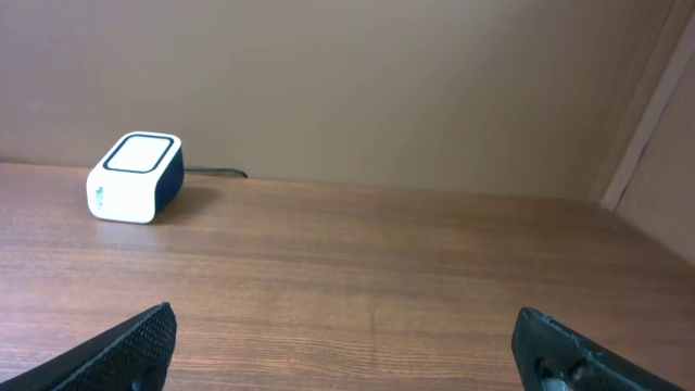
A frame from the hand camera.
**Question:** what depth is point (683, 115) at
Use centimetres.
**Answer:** 55.3 centimetres

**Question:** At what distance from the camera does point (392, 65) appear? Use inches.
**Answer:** 22.0 inches

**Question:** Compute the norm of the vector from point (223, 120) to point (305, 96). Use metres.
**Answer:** 0.144 metres

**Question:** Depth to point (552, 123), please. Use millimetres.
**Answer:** 611 millimetres

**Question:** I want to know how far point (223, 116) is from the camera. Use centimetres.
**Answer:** 58.2 centimetres

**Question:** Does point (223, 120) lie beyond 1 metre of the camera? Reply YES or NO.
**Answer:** NO

